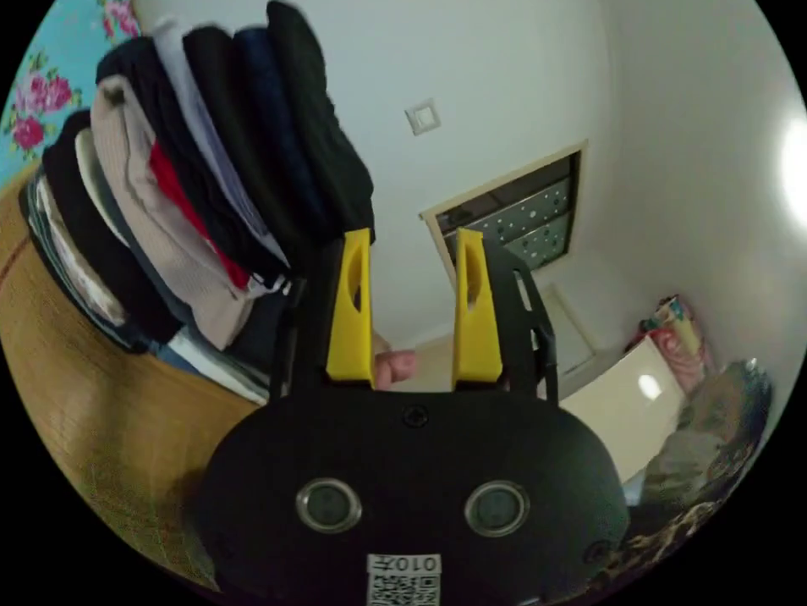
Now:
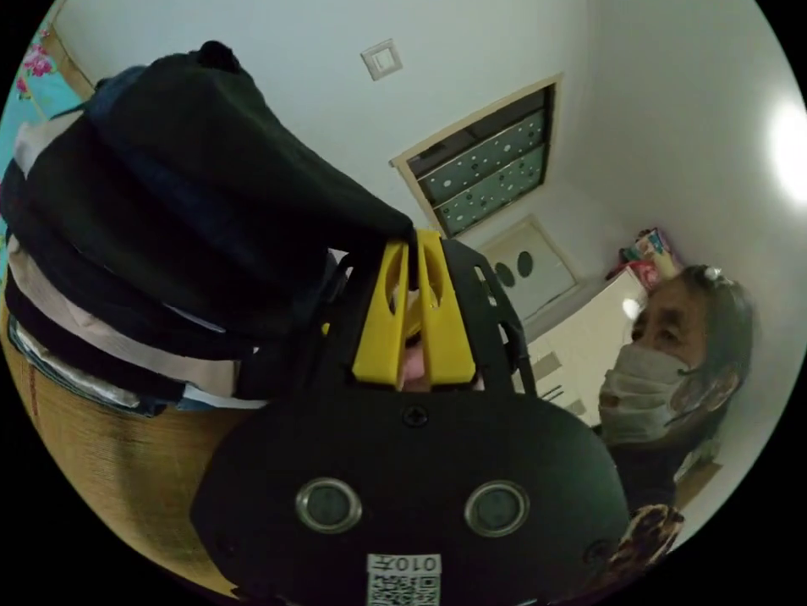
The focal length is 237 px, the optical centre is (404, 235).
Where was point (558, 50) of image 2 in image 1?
[584, 118]
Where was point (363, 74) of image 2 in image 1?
[406, 129]
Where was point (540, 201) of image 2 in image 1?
[562, 271]
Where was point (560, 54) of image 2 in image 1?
[585, 123]
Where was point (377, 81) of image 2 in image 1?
[418, 136]
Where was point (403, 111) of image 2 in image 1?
[437, 167]
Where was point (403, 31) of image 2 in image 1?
[444, 93]
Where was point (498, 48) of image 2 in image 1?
[528, 115]
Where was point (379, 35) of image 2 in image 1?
[421, 94]
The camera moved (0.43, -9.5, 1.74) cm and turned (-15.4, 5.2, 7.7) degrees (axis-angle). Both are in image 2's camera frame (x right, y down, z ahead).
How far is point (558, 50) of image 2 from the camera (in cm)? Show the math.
Match in image 1: (584, 118)
Lens distortion: too large to triangulate
Depth by eye ≈ 126.4 cm
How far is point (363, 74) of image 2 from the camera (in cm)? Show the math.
Match in image 1: (406, 129)
Lens distortion: too large to triangulate
Depth by eye ≈ 111.6 cm
